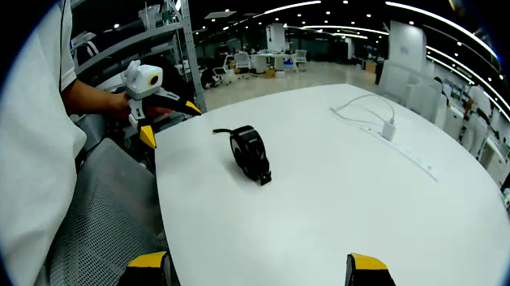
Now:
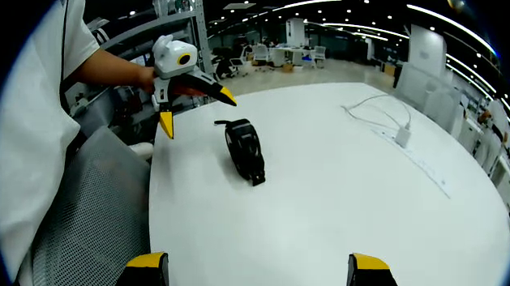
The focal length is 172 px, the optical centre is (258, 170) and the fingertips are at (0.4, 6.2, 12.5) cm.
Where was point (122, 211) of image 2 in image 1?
[134, 221]
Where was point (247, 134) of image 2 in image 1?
[254, 139]
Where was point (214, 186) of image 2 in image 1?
[222, 188]
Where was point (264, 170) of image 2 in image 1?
[270, 170]
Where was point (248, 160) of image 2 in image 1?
[254, 162]
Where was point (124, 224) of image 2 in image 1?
[138, 234]
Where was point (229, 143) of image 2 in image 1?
[236, 148]
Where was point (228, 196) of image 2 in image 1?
[236, 196]
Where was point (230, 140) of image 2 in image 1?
[237, 145]
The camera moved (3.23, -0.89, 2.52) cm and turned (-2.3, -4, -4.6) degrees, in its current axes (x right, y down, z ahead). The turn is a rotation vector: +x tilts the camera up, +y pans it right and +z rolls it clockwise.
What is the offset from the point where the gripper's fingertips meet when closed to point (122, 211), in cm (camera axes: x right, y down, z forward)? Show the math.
Match in image 1: (134, 221)
Lens distortion: too large to triangulate
Estimated depth ≈ 22.0 cm
Right of the camera ≈ -23.2 cm
Down from the camera ≈ 7.0 cm
Offset = (right, down, depth) - fingertips = (-23.2, 7.0, 22.0) - (0.4, 6.2, 12.5) = (-23.6, 0.8, 9.5) cm
Between the fingers? no
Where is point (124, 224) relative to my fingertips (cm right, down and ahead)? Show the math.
Match in image 1: (138, 234)
Lens distortion: too large to triangulate
Estimated depth ≈ 20.8 cm
Right of the camera ≈ -22.0 cm
Down from the camera ≈ 9.0 cm
Offset = (right, down, depth) - fingertips = (-22.0, 9.0, 20.8) - (0.4, 6.2, 12.5) = (-22.4, 2.8, 8.3) cm
Between the fingers? no
